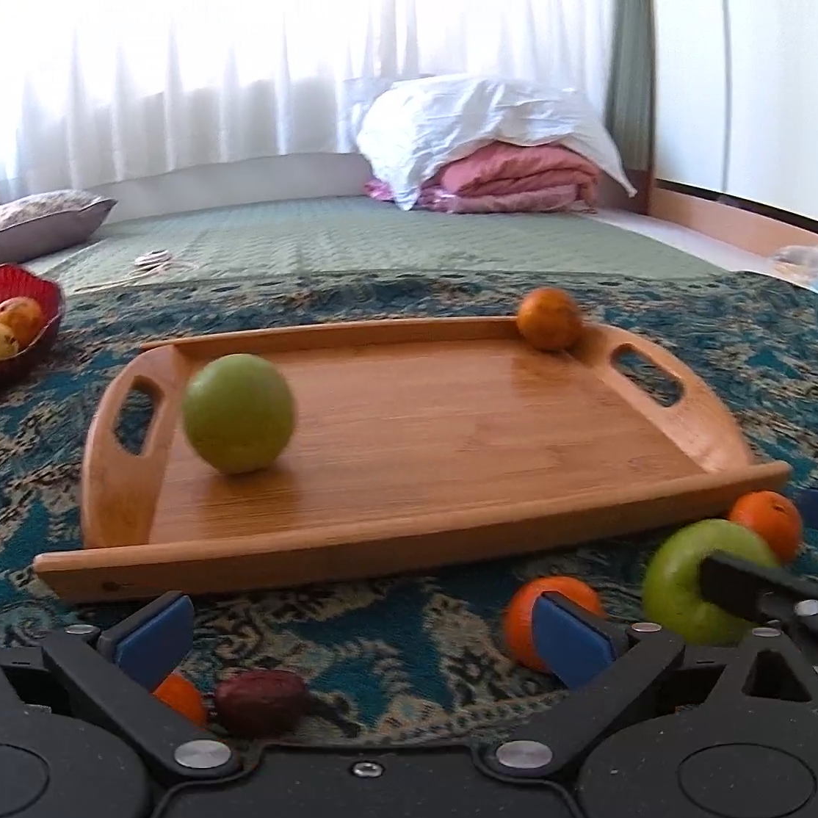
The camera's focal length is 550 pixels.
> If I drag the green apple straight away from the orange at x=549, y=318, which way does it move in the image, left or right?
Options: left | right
left
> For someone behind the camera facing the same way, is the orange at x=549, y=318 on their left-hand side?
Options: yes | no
no
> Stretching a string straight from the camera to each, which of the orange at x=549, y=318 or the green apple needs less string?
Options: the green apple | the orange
the green apple
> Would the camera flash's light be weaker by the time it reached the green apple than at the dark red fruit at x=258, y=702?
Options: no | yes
yes
